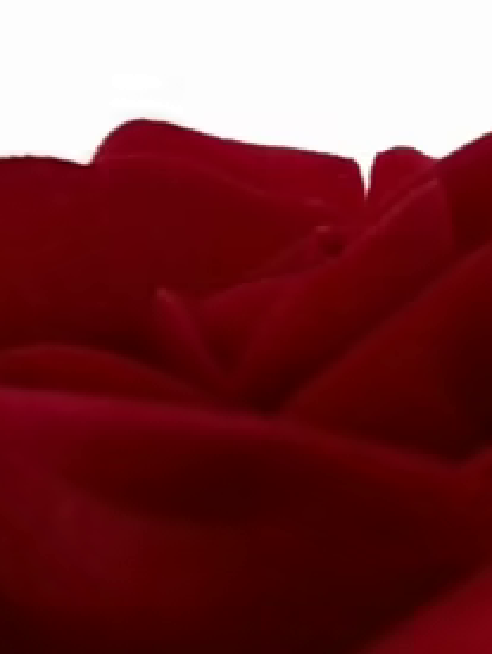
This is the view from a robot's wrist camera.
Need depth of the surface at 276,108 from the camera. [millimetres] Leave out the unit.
280
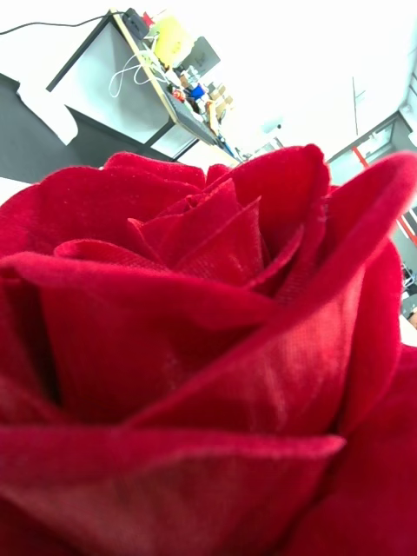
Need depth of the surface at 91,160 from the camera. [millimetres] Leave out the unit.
2275
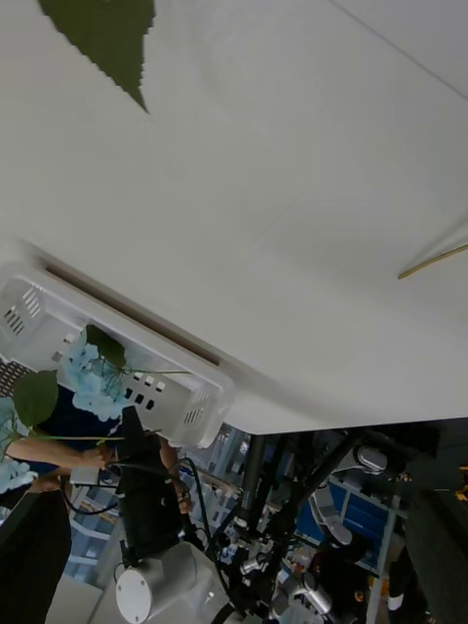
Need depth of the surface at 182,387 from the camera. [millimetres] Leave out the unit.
773
